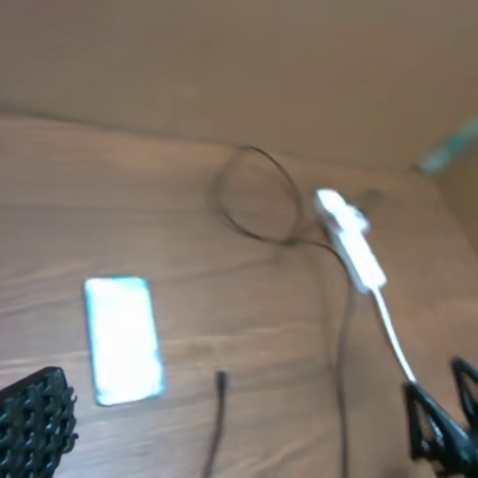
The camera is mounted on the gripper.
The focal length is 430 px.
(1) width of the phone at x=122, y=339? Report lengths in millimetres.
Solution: ~82 millimetres
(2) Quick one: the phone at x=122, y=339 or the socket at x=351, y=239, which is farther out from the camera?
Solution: the socket
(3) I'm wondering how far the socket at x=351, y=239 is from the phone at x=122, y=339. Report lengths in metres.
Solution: ~0.455 metres
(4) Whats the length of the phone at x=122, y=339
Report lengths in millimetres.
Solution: ~159 millimetres
